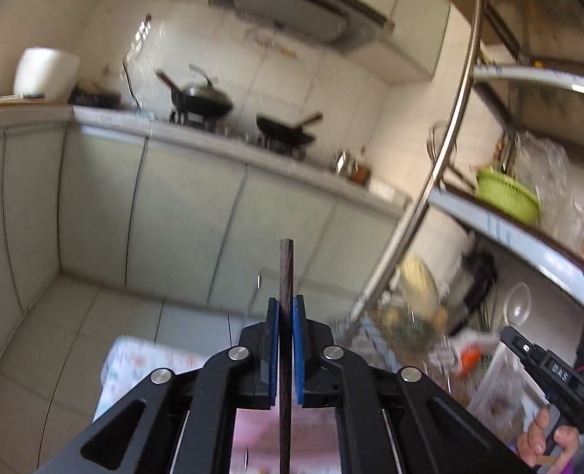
Query: Please report the distance between the lens and pixel (225,99).
Result: Around 976 millimetres.
Query: From this vantage point, how far off is pixel (168,142)?
Result: That's 764 millimetres.
Query: Distance from camera to pixel (127,84) minus distance to pixel (472,161): what is it?
Result: Approximately 182 millimetres.
Query: So how far away from us is pixel (292,96) in this picture?
Result: Maybe 1306 millimetres.
Query: What's the range from the camera to pixel (331,274)?
Result: Depth: 1188 millimetres.
Query: Please tell me the depth of pixel (292,144) as seen from the camera.
Result: That's 1116 millimetres.
Query: Measure pixel (472,161) to pixel (225,99), straight line.
Result: Somewhere around 1094 millimetres.
